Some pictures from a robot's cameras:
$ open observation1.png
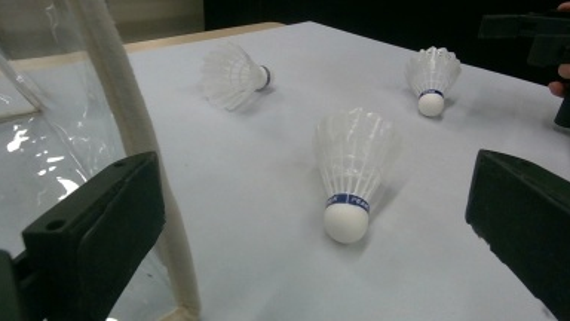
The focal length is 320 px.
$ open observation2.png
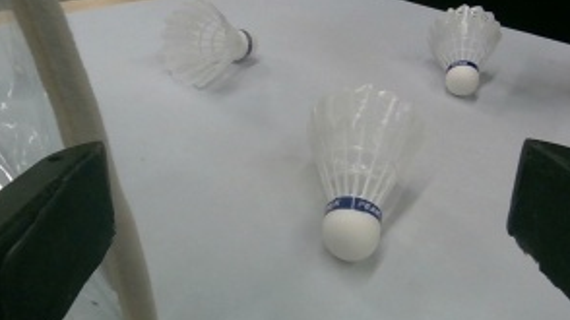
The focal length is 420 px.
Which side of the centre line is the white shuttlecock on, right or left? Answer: right
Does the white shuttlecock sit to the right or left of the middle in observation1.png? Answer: right
